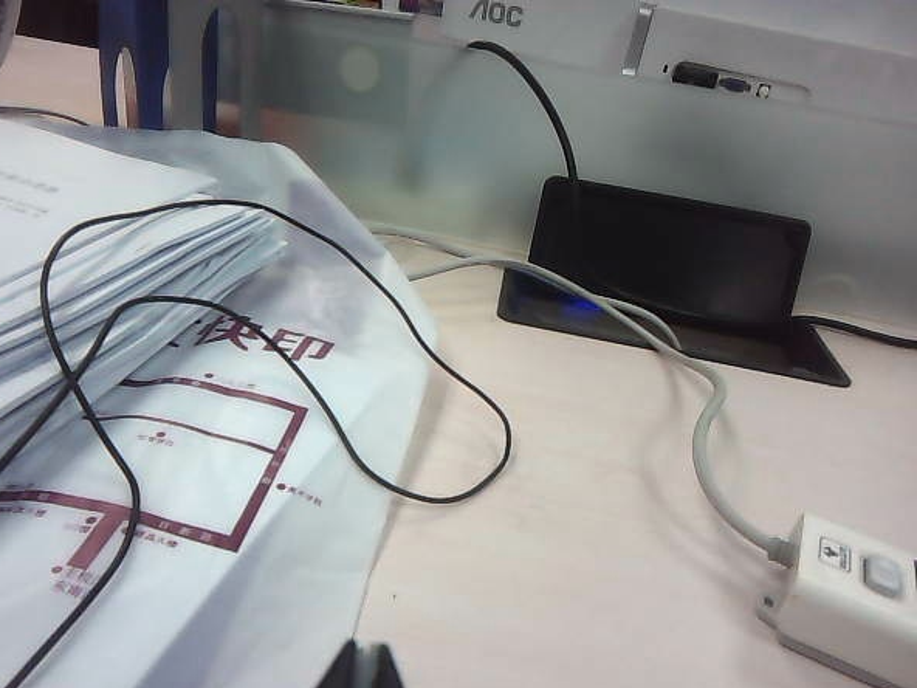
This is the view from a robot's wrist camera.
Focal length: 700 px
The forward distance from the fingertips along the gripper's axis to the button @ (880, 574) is 15 cm.
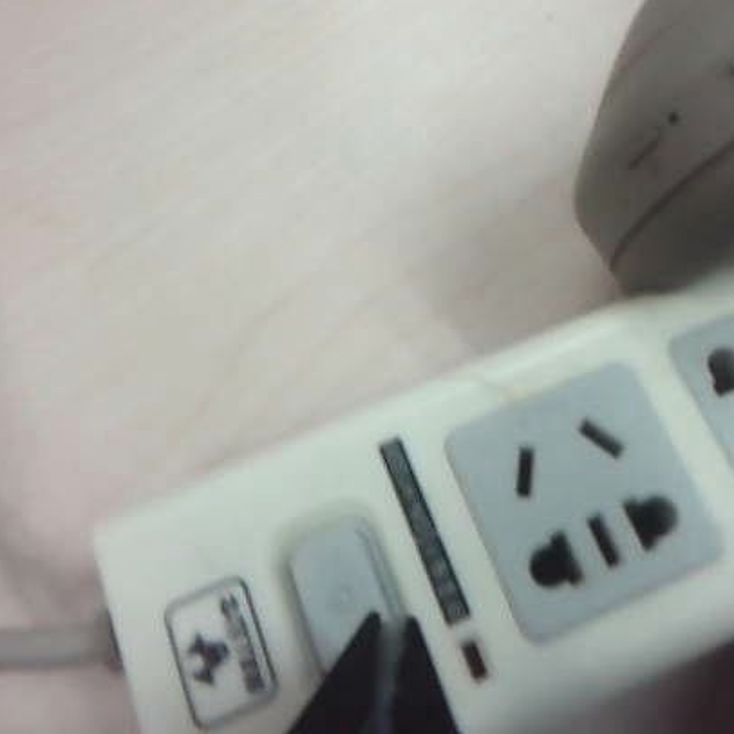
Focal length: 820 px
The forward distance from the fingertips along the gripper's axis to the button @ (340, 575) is 2 cm.
